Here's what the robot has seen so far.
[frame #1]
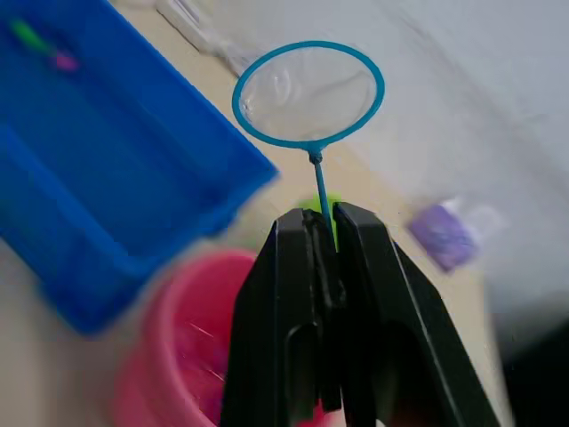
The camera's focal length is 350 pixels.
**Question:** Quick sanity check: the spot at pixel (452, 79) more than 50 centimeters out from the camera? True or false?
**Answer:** true

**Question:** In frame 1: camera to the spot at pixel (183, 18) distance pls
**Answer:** approximately 59.7 centimeters

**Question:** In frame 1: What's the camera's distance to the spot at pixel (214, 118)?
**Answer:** approximately 34.2 centimeters

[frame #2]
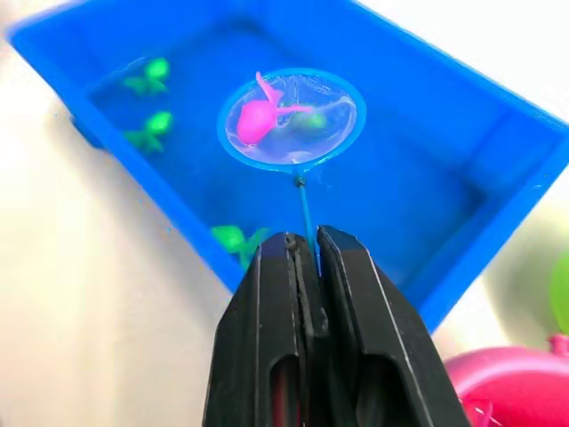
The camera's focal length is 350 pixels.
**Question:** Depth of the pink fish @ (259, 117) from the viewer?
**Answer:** approximately 18.8 centimeters

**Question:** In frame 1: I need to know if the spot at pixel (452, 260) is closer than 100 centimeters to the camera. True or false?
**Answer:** true

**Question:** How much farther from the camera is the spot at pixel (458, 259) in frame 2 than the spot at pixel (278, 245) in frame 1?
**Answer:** 9.5 centimeters

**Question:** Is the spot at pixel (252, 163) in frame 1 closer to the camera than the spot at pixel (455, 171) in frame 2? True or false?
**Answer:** false

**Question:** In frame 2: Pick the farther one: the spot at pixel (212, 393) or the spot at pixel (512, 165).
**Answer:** the spot at pixel (512, 165)

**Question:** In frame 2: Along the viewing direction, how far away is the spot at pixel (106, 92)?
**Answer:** approximately 29.5 centimeters

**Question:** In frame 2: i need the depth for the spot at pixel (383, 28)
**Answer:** approximately 24.8 centimeters

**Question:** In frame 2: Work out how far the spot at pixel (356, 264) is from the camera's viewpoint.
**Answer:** approximately 6.9 centimeters

